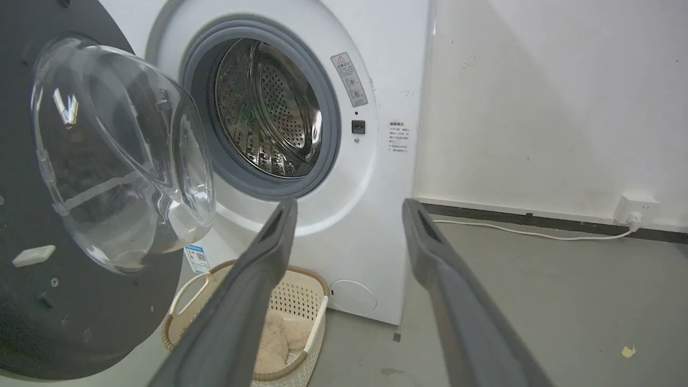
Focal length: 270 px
Relative to pixel (610, 38), pixel (470, 221) is further back by 32.6 cm.
In this photo, of pixel (245, 223) and pixel (575, 85), the one closer to the camera is pixel (245, 223).
In terms of distance to the camera, between pixel (260, 276) and pixel (425, 45) the larger belongs to pixel (425, 45).
Seen from the camera, pixel (356, 62) lies at a depth of 38.4 cm.
